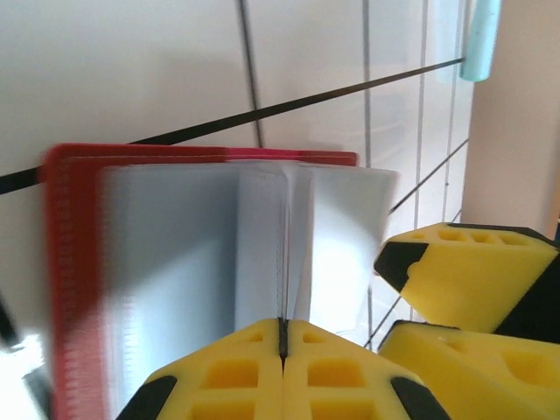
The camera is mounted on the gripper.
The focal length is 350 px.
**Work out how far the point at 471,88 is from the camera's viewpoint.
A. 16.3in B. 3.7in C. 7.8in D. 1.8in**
A

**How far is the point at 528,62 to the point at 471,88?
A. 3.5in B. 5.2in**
A

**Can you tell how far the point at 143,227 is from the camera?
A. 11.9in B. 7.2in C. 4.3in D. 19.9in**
C

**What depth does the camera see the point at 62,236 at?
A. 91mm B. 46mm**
A

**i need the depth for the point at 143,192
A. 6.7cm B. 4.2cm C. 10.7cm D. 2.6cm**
C

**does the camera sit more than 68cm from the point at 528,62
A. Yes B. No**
B

